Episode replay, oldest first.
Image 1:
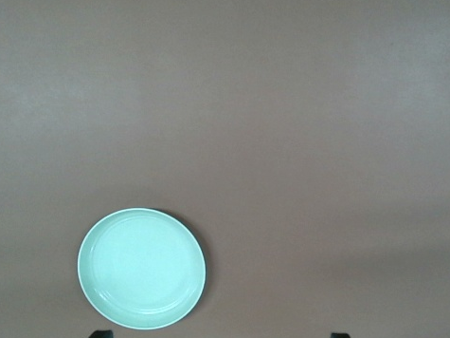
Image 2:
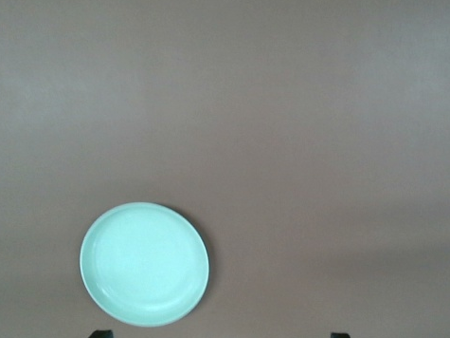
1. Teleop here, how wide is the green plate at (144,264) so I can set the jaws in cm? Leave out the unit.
19.9
